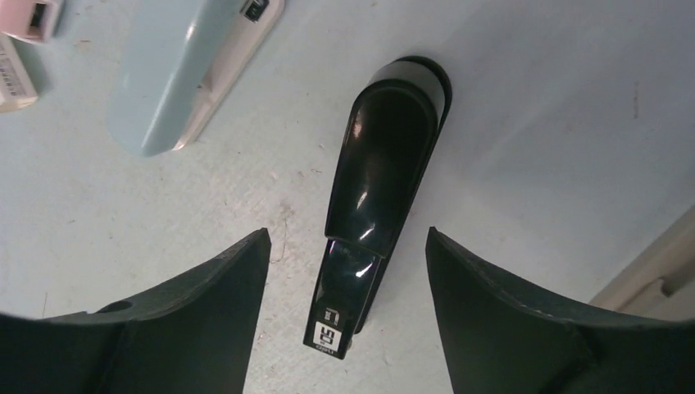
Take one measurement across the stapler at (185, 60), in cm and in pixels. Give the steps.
Actual size ~ 5.1 cm
Opposite edges: (132, 25), (228, 90)
Apparent size = sqrt((228 - 132)**2 + (90 - 25)**2) = 116 px
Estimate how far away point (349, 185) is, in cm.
11.8
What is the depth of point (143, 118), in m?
0.158
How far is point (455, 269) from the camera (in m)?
0.107
